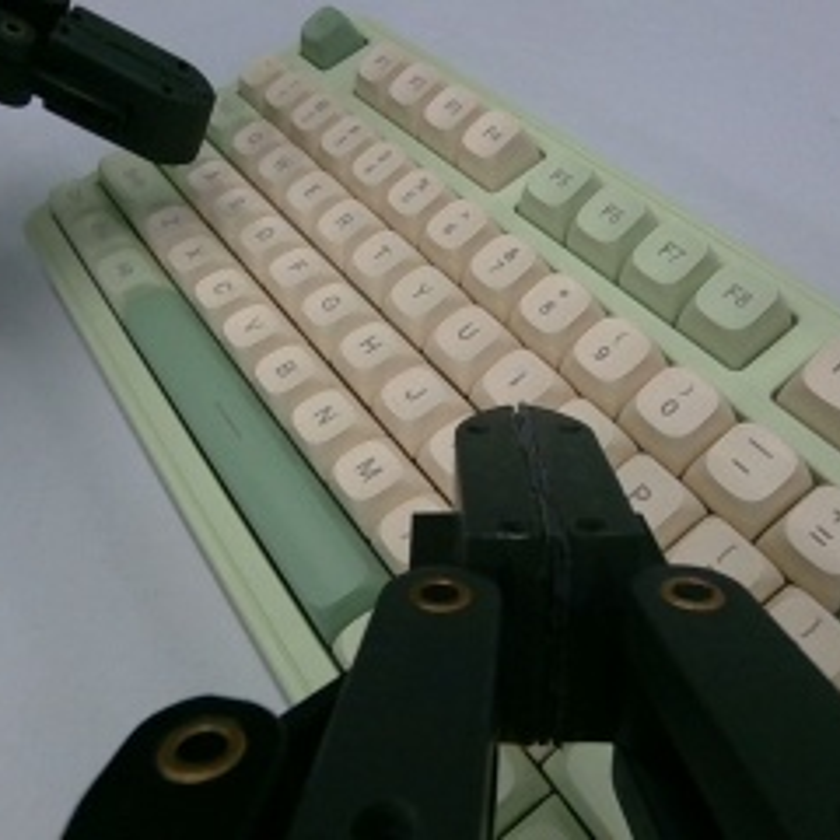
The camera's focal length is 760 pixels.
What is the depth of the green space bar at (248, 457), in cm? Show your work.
Real span ≈ 1.6 cm
Opposite edges: (222, 476), (282, 434)
Span in the image = √((282 − 222)² + (476 − 434)²) = 73 px
Distance from the camera = focal length × real span / span in the image = 760 × 1.6 / 73 = 16.7 cm
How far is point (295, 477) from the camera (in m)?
0.169
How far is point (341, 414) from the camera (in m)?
0.173
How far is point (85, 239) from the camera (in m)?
0.232
